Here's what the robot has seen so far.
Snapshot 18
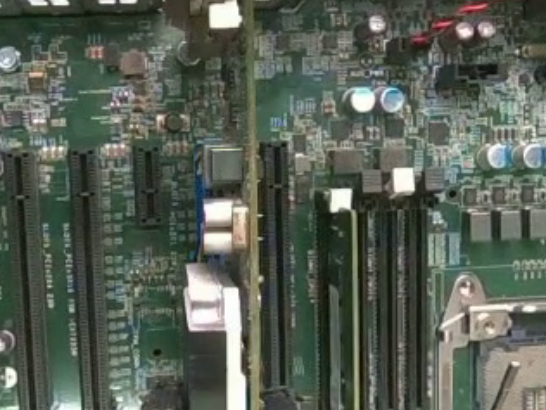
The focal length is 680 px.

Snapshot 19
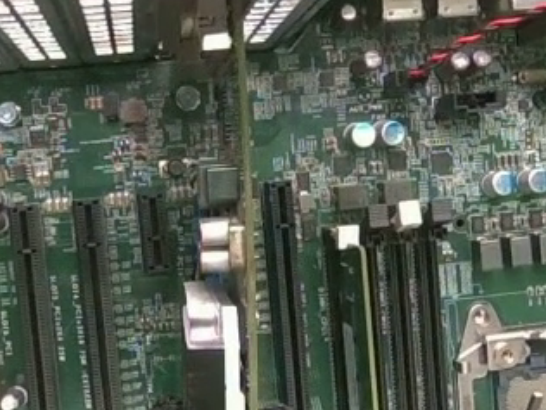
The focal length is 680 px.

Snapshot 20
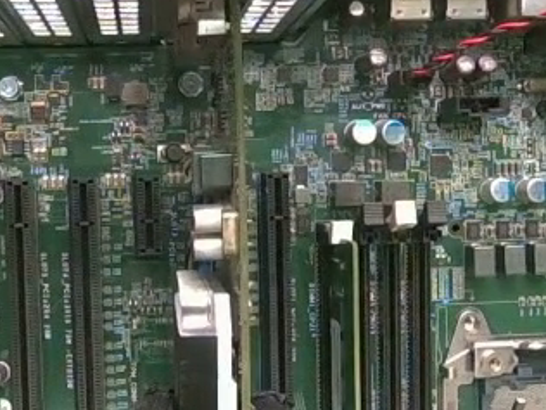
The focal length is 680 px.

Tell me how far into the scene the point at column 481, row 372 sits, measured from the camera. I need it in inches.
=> 9in.
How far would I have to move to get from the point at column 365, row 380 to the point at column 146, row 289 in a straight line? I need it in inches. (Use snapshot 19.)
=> 3in.
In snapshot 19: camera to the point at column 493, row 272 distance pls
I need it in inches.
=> 10in.
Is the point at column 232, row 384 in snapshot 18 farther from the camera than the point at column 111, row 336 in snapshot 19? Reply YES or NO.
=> NO.
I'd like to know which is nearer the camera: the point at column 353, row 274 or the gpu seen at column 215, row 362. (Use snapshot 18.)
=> The gpu seen at column 215, row 362.
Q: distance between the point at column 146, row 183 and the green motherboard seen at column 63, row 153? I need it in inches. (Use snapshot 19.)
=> 1in.
